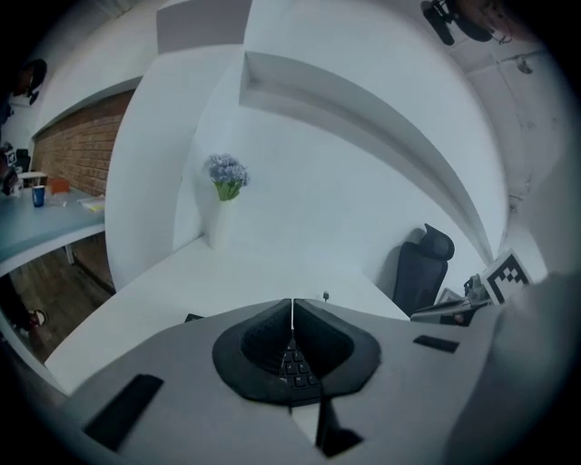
Operator: Estimate, in the real 3D scene, the distance from point 408,205 to point 198,118. Round it.
Robot: 98 cm.
Operator: In this image, is point 349,301 over 30 cm away from the camera?
Robot: Yep.
Operator: Say the depth of point 398,301. Round it.
Robot: 59 cm.
Operator: Find the distance between point 408,205 and the camera. Round it.
Robot: 61 cm.
Operator: Does point 321,133 lie beyond 33 cm of the camera?
Robot: Yep.
